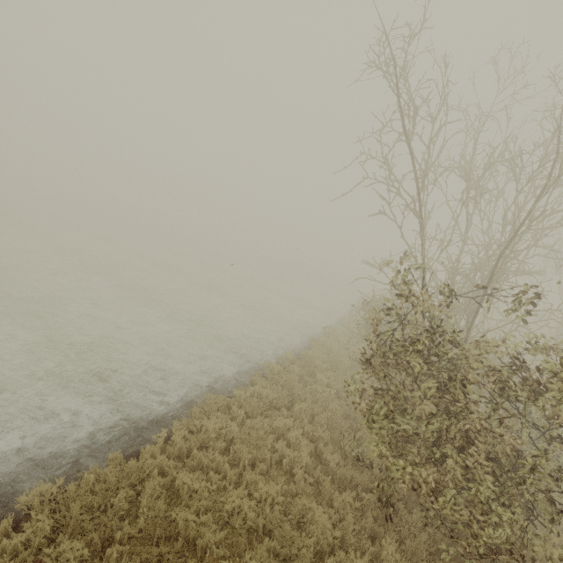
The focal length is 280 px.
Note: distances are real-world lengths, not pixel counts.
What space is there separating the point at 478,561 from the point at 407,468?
9.32 ft

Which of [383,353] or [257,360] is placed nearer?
[383,353]

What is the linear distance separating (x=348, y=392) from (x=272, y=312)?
13.4 metres

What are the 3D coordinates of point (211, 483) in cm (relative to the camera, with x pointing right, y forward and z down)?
(-154, 620, 445)

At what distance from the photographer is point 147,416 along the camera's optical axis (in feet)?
25.4

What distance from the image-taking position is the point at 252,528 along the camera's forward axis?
5.51 metres

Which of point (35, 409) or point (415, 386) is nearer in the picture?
point (415, 386)

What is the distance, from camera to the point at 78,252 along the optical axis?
22.7 meters

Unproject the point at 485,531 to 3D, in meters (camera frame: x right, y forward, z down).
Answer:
(3.25, 4.49, 3.99)

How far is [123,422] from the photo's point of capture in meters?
7.40

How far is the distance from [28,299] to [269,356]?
11862 mm

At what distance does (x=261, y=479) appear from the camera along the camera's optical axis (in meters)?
6.13

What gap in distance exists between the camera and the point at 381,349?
5.48 m

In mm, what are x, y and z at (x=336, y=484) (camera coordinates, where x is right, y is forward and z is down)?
(1336, 6840, 4927)

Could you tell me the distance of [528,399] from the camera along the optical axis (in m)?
4.29

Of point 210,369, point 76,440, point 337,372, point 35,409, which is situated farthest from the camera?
point 337,372

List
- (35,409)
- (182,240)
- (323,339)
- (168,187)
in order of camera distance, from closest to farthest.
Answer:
(35,409) < (323,339) < (182,240) < (168,187)
